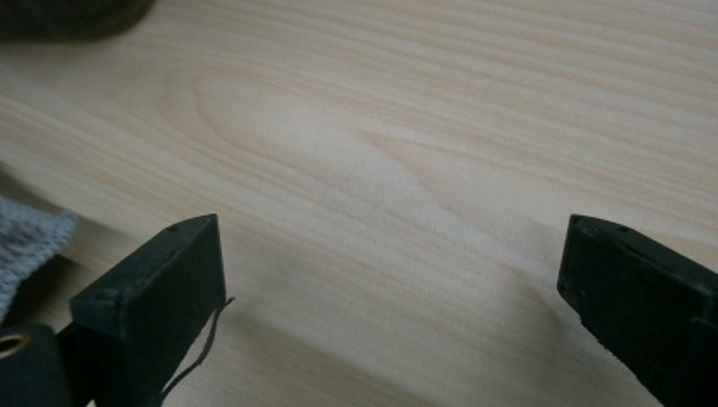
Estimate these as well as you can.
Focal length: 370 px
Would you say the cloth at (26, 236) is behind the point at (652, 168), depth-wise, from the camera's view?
no
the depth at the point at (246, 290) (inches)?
4.2 inches
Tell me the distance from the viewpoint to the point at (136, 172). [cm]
12.5 centimeters
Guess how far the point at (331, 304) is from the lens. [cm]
10.3 centimeters
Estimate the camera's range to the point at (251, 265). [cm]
10.9 centimeters
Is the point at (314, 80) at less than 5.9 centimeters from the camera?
no
